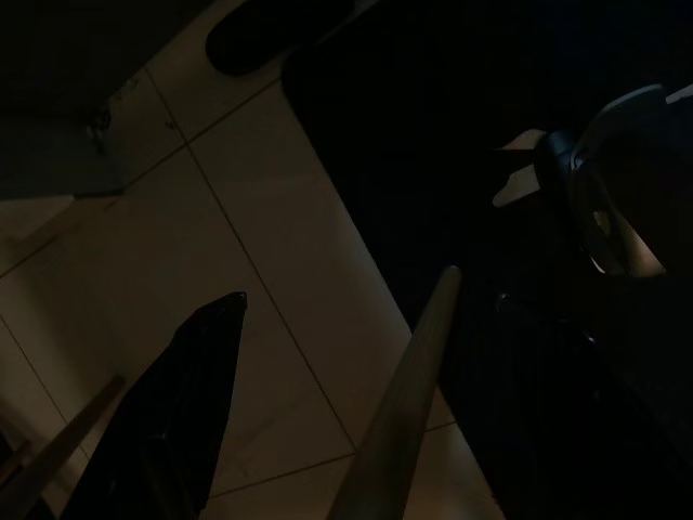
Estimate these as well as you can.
The spot at (337, 414) appears at a camera distance of 28 in.
Of the pair the spot at (508, 144) and the spot at (103, 119), the one farther out is the spot at (103, 119).
The spot at (337, 414) and the spot at (508, 144) sit about 19 in from each other.
The spot at (364, 243) appears at a camera distance of 24 in.
From where the picture was taken, the spot at (14, 456) is about 37 in away.
In the real scene, the spot at (364, 243) and the spot at (103, 119) are separated by 18 in, point to point.
Relative to the camera, the spot at (356, 359) sits at a depth of 27 in.
